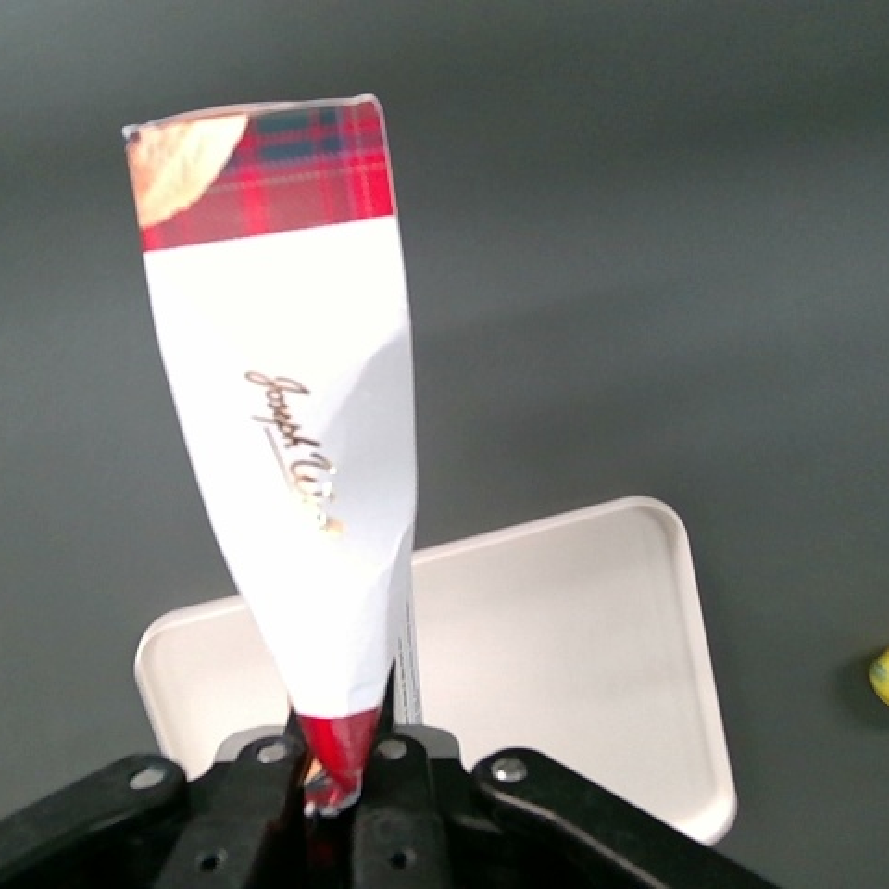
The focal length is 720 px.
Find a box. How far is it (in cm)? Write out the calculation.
Location: (289, 463)
Endpoints: (194, 474), (415, 438)
Span in the image = sqrt((415 - 194)^2 + (474 - 438)^2) = 224 px
Physical span ≈ 3.4 cm
Distance = focal length * physical span / span in the image = 720 * 3.4 / 224 = 10.9 cm
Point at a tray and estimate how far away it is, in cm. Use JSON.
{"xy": [576, 630], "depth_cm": 45.7}
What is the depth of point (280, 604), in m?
0.11
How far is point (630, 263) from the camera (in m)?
0.43
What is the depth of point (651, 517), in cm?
45.5
